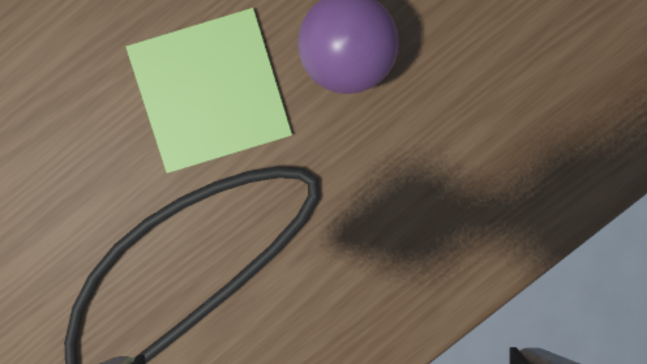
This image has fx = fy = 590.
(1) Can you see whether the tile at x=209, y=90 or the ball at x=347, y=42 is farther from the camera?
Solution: the tile
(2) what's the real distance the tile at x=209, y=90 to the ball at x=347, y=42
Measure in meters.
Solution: about 0.07 m
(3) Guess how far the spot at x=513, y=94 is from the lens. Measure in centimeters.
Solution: about 28 cm
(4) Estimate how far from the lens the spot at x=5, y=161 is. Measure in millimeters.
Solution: about 274 mm
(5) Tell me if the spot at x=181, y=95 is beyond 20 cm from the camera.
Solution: yes
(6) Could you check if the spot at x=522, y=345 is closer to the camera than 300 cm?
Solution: yes
